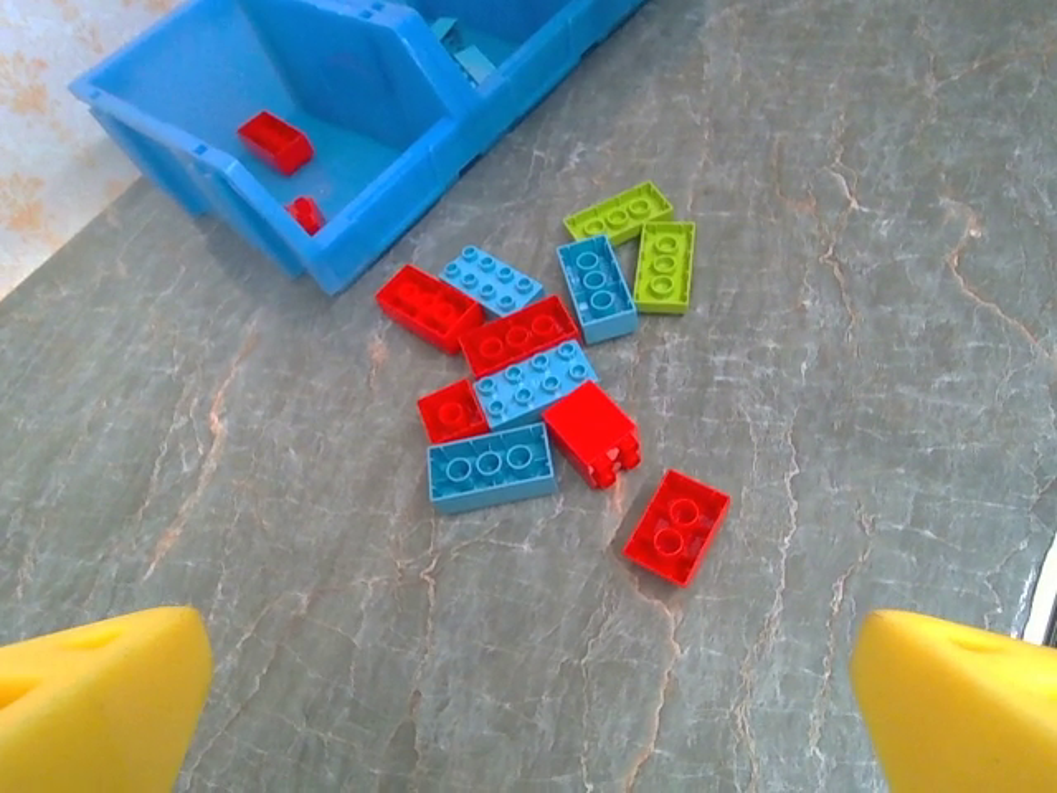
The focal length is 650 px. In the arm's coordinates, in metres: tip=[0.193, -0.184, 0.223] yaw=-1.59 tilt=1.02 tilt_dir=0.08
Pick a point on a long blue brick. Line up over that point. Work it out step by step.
Long blue brick: pixel (516, 395)
Where the gripper would land: (623, 748)
Offset right in the image: about -0.041 m
Offset up in the image: about 0.167 m
Image right, in the arm's axes = (cos(yaw), sin(yaw)) = (cos(-1.59), sin(-1.59)) = (-0.019, -1.000)
Image up, in the arm's axes = (-sin(yaw), cos(yaw)) = (1.000, -0.019)
Move = offset right * image right + offset up * image up = -0.041 * (-0.019, -1.000) + 0.167 * (1.000, -0.019) = (0.168, 0.038) m
New position = tip + move = (0.193, -0.184) + (0.168, 0.038) = (0.361, -0.146) m
Distance to move = sqrt(0.168^2 + 0.038^2) = 0.172 m
Lined up to begin with (within 0.02 m)? 0.172 >= 0.02, so no
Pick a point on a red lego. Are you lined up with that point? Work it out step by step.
Red lego: pixel (677, 529)
Where the gripper would land: (623, 748)
Offset right in the image: about 0.033 m
Offset up in the image: about 0.088 m
Image right, in the arm's axes = (cos(yaw), sin(yaw)) = (cos(-1.59), sin(-1.59)) = (-0.019, -1.000)
Image up, in the arm's axes = (-sin(yaw), cos(yaw)) = (1.000, -0.019)
Move = offset right * image right + offset up * image up = 0.033 * (-0.019, -1.000) + 0.088 * (1.000, -0.019) = (0.087, -0.035) m
New position = tip + move = (0.193, -0.184) + (0.087, -0.035) = (0.280, -0.219) m
Distance to move = sqrt(0.087^2 + (-0.035)^2) = 0.094 m
Lined up (within 0.02 m)? 0.094 >= 0.02, so no
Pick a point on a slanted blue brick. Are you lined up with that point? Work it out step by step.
Slanted blue brick: pixel (504, 466)
Where the gripper would land: (623, 748)
Offset right in the image: about -0.047 m
Offset up in the image: about 0.127 m
Image right, in the arm's axes = (cos(yaw), sin(yaw)) = (cos(-1.59), sin(-1.59)) = (-0.019, -1.000)
Image up, in the arm's axes = (-sin(yaw), cos(yaw)) = (1.000, -0.019)
Move = offset right * image right + offset up * image up = -0.047 * (-0.019, -1.000) + 0.127 * (1.000, -0.019) = (0.128, 0.045) m
New position = tip + move = (0.193, -0.184) + (0.128, 0.045) = (0.321, -0.139) m
Distance to move = sqrt(0.128^2 + 0.045^2) = 0.136 m
Lined up (within 0.02 m)? 0.136 >= 0.02, so no
